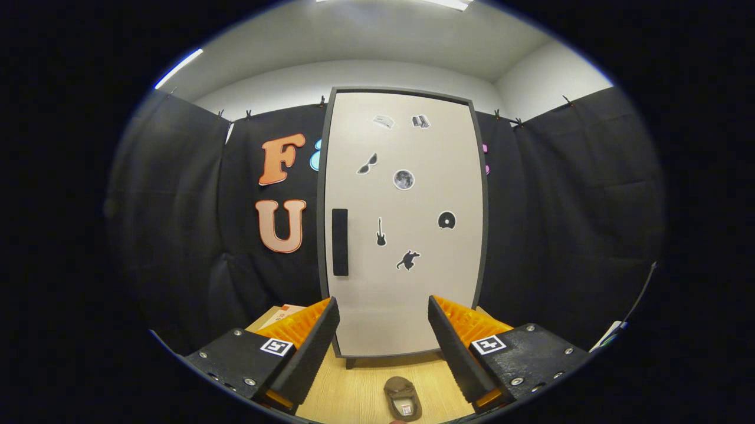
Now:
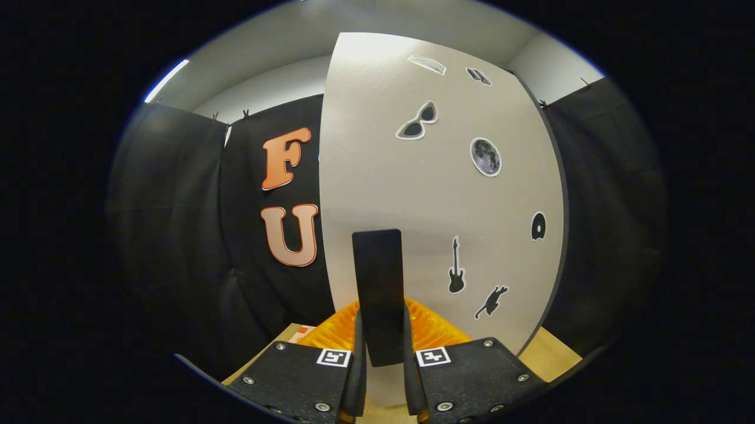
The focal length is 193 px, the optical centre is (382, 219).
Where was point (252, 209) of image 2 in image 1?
[248, 201]
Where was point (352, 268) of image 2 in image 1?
[330, 227]
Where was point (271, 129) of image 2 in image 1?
[270, 131]
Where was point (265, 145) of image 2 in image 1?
[264, 145]
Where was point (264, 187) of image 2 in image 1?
[261, 182]
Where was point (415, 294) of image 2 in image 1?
[360, 244]
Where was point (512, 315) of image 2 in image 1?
[428, 273]
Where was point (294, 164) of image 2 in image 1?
[288, 164]
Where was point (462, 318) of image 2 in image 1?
[389, 266]
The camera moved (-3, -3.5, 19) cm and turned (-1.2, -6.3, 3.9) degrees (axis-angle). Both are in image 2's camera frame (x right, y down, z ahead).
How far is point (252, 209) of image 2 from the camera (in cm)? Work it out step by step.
Match in image 1: (248, 201)
Lens distortion: too large to triangulate
Depth ≈ 80.4 cm
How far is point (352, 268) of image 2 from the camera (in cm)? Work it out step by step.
Match in image 1: (330, 227)
Lens distortion: too large to triangulate
Depth ≈ 16.4 cm
